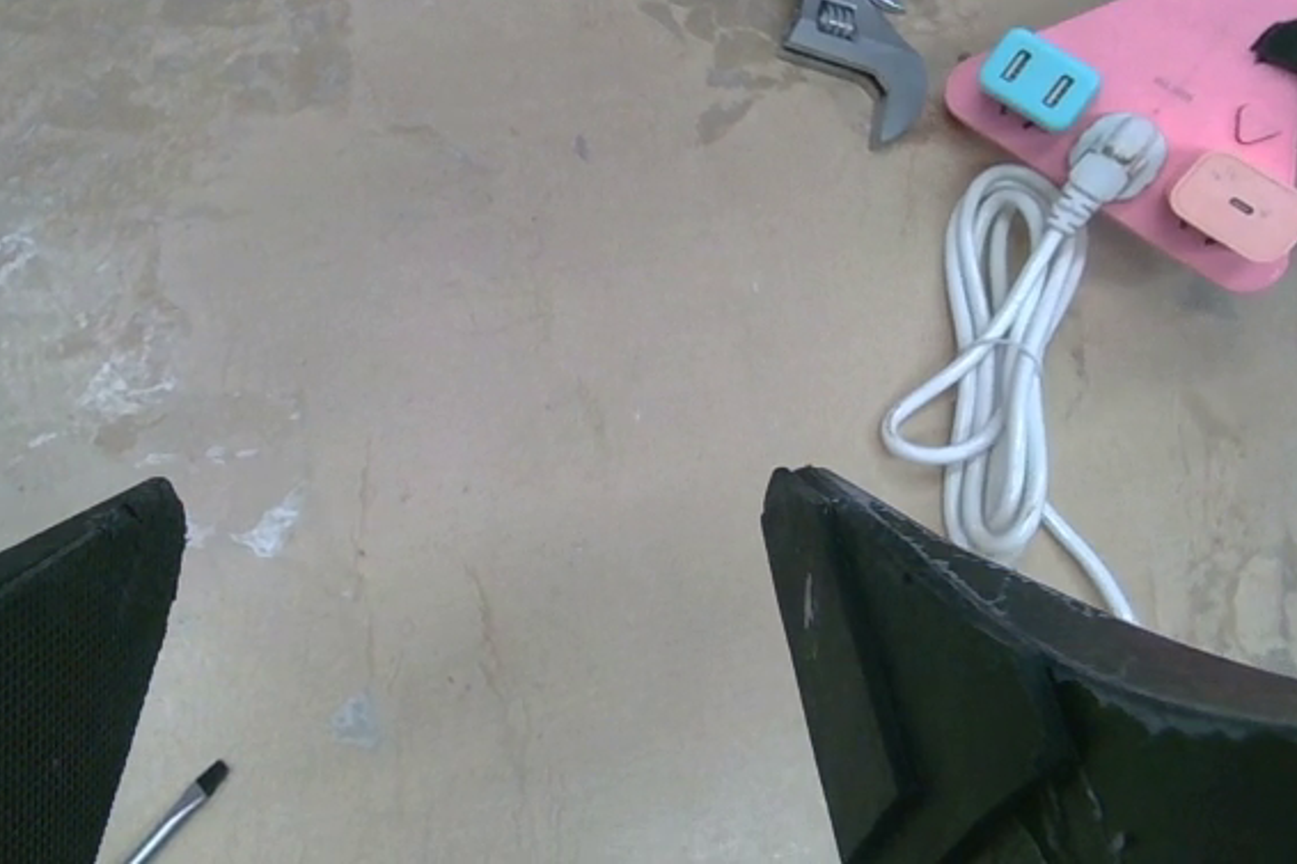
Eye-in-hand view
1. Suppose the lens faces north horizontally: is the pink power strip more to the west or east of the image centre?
east
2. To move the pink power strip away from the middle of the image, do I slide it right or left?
right
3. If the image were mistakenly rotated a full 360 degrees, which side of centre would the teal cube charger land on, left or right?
right
